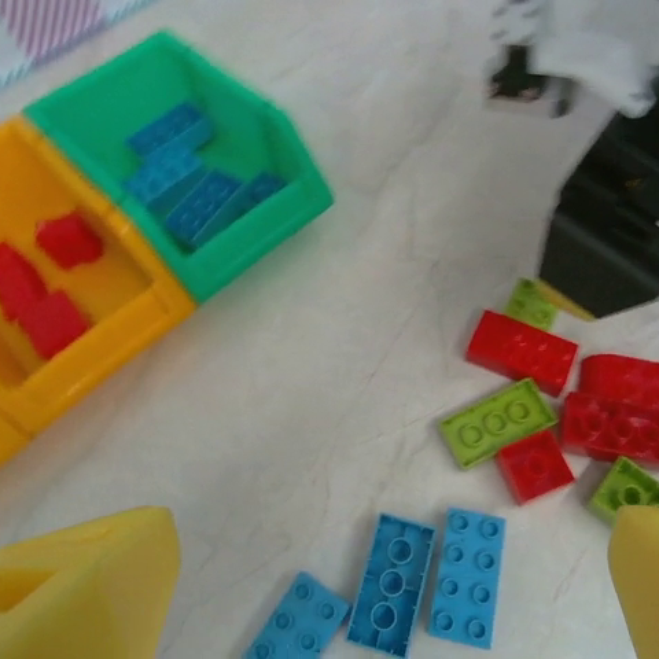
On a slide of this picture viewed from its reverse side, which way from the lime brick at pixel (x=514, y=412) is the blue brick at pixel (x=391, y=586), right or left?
Right

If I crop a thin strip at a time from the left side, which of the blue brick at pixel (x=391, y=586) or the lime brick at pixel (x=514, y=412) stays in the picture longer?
The lime brick

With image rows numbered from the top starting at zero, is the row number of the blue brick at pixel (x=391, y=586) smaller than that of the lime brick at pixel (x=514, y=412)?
No

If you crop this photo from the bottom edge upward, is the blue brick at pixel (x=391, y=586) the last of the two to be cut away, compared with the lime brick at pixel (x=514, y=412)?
No

